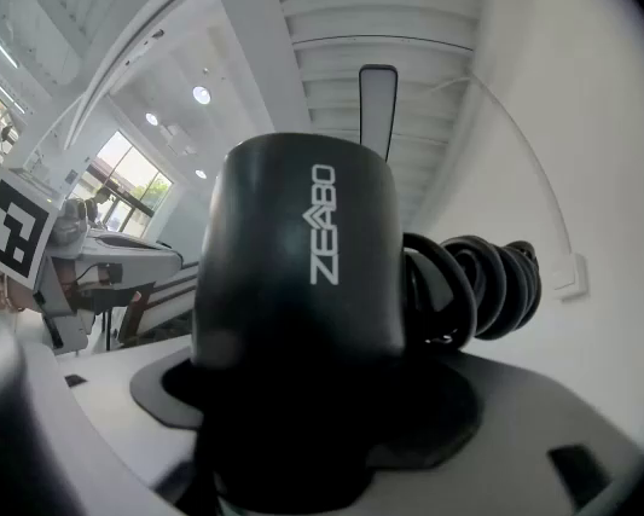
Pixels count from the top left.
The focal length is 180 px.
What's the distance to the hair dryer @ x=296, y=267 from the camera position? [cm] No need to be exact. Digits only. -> 8
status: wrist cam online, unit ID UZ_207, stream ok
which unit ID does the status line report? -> The status line reports unit ID UZ_207.
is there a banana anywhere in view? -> No, no banana in view.
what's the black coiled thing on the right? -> A coiled cord.
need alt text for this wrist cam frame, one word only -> Workspace
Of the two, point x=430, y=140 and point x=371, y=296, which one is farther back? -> point x=430, y=140
